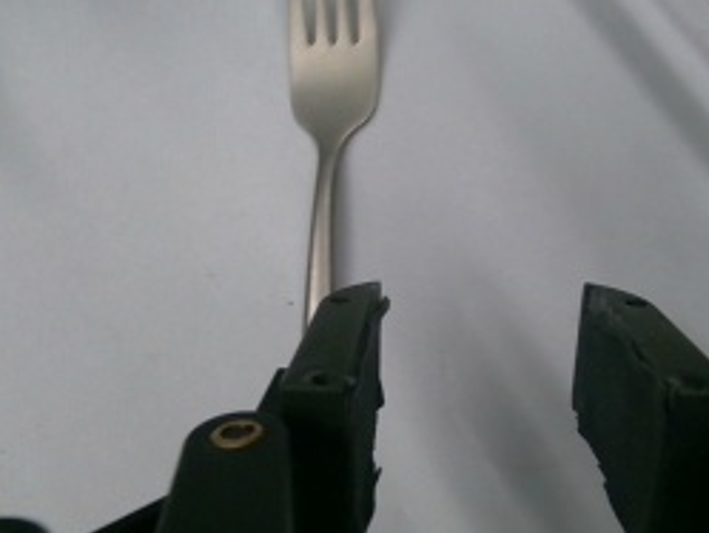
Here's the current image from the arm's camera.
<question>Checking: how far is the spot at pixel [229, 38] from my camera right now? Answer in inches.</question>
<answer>6.7 inches.</answer>
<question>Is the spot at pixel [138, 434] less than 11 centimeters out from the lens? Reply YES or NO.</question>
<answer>NO.</answer>
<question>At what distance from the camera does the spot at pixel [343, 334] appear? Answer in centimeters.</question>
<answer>8.5 centimeters.</answer>
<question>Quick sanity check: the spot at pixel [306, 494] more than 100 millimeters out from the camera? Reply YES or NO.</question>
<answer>NO.</answer>
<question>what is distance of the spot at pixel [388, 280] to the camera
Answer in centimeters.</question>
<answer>14.9 centimeters.</answer>
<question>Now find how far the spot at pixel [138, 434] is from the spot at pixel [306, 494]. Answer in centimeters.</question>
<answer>9.2 centimeters.</answer>
